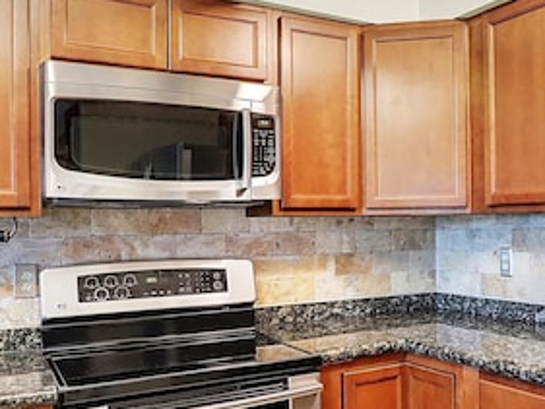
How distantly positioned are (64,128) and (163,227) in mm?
580

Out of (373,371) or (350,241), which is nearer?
(373,371)

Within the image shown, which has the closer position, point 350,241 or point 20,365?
point 20,365

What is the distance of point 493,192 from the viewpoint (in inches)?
92.2

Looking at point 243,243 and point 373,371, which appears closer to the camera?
point 373,371

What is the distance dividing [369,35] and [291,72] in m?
0.36

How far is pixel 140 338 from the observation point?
7.92ft

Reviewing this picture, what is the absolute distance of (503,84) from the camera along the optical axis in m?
2.32

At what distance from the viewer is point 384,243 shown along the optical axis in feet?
9.70

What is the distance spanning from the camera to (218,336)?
8.22ft

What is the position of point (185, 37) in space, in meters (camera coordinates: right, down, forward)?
(-0.27, -0.55, 2.38)

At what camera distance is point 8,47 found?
218cm

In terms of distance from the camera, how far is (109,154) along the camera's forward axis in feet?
7.17

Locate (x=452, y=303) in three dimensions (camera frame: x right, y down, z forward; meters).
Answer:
(0.83, 0.46, 2.96)

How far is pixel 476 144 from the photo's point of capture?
2.44 meters

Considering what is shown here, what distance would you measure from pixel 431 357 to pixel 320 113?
3.28ft

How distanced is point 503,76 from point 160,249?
140cm

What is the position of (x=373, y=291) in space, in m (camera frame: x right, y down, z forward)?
(0.45, 0.39, 2.92)

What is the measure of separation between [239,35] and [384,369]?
1.28m

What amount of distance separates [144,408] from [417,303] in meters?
1.52

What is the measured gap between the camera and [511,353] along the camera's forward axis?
6.35 ft
